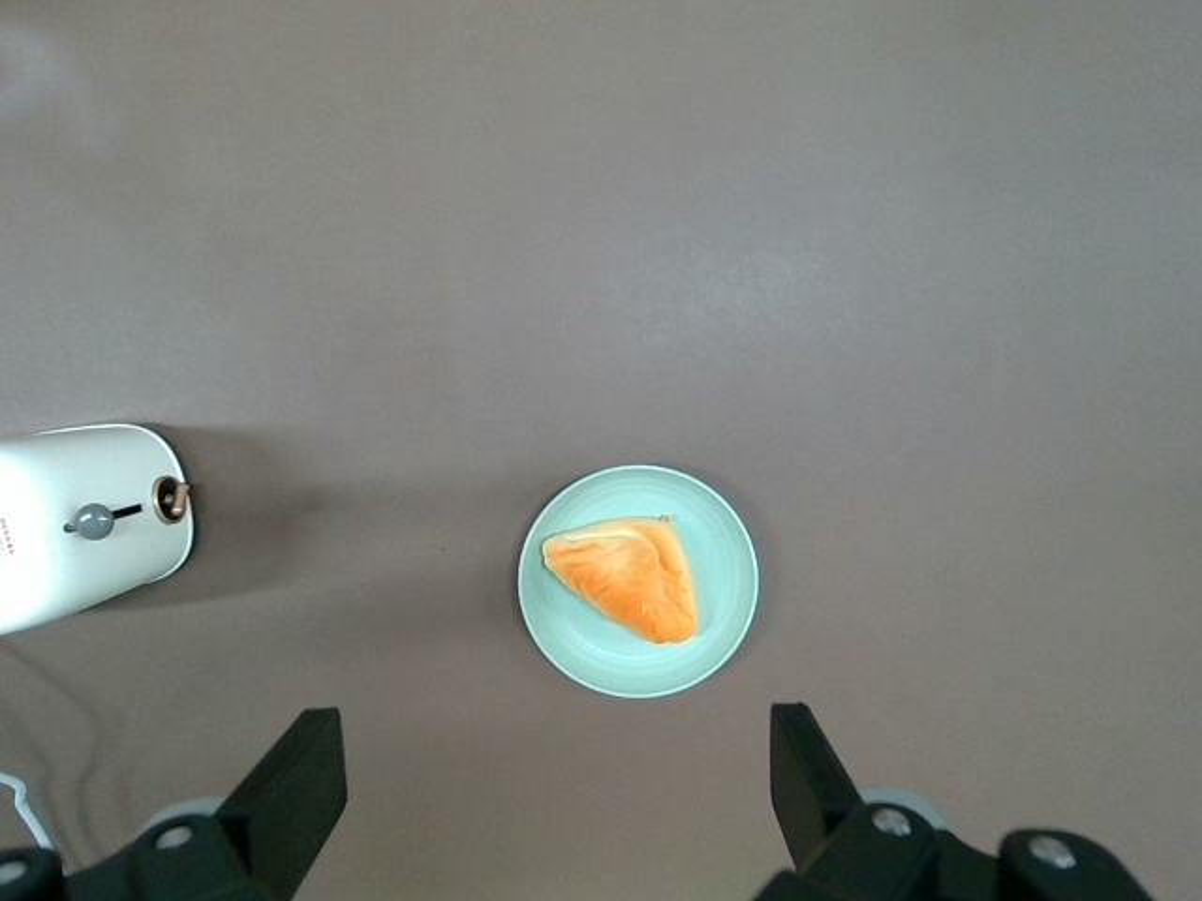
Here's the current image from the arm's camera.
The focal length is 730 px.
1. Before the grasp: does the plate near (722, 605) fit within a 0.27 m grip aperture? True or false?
true
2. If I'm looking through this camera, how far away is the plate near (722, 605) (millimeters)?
616 mm
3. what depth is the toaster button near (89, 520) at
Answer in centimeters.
47.8 cm
